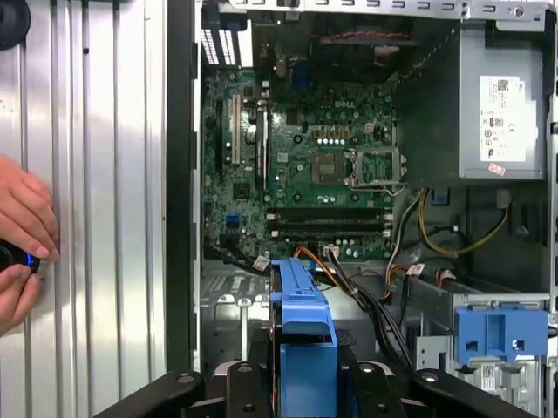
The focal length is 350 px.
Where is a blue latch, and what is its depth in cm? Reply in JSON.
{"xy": [508, 331], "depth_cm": 30.0}
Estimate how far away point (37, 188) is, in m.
0.429
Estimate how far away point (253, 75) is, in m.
0.441
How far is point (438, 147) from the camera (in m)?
0.350
